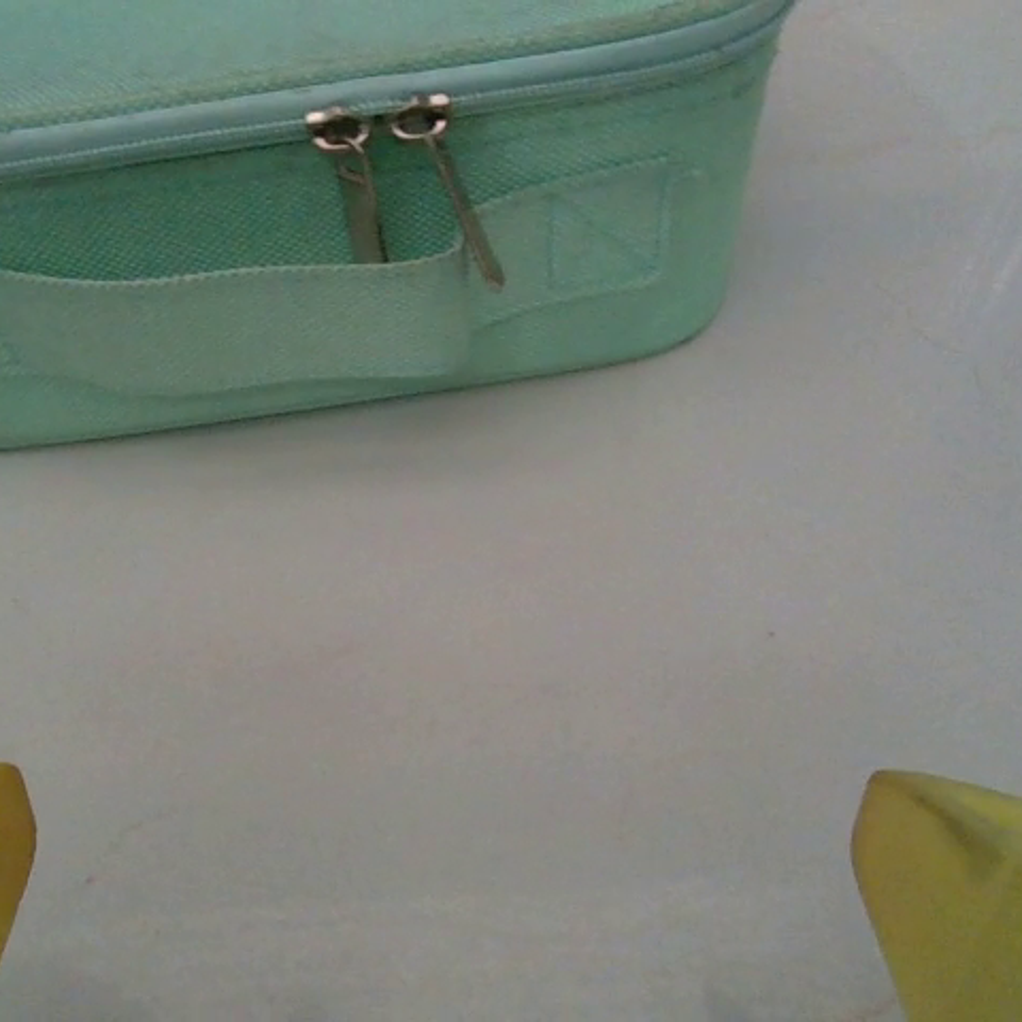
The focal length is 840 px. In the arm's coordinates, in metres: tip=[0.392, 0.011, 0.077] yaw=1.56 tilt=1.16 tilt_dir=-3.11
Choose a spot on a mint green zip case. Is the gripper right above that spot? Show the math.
Mint green zip case: at (243, 256)
Spot straight below the gripper: (479, 945)
Gap right in the picture ≈ -0.043 m
Gap up in the picture ≈ 0.124 m
Picture right, in the arm's axes = (cos(yaw), sin(yaw)) = (cos(1.56), sin(1.56)) = (0.011, 1.000)
Picture up, in the arm's axes = (-sin(yaw), cos(yaw)) = (-1.000, 0.011)
Move = gap right · picture right + gap up · picture up = -0.043 · (0.011, 1.000) + 0.124 · (-1.000, 0.011) = (-0.124, -0.042) m
Target = tip + move = (0.392, 0.011) + (-0.124, -0.042) = (0.268, -0.031) m
Distance to move = √((-0.124)² + (-0.042)²) = 0.131 m
Lined up (within 0.02 m)? 0.131 ≥ 0.02, so no
